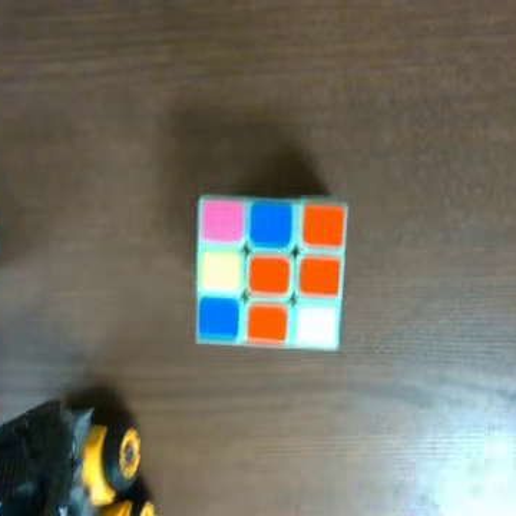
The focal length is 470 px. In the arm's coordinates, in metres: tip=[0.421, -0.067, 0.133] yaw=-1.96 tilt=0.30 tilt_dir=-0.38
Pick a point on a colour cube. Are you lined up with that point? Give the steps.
Colour cube: at (270, 260)
Spot straight below the gripper: (298, 320)
Gap right in the picture ≈ -0.010 m
Gap up in the picture ≈ 0.023 m
Picture right, in the arm's axes = (cos(yaw), sin(yaw)) = (cos(-1.96), sin(-1.96)) = (-0.379, -0.925)
Picture up, in the arm's axes = (-sin(yaw), cos(yaw)) = (0.925, -0.379)
Move = gap right × picture right + gap up × picture up = -0.010 × (-0.379, -0.925) + 0.023 × (0.925, -0.379) = (0.025, 0.001) m
Target = tip + move = (0.421, -0.067) + (0.025, 0.001) = (0.446, -0.066) m
Distance to move = √(0.025² + 0.001²) = 0.025 m
Lined up (within 0.02 m)? 0.025 ≥ 0.02, so no
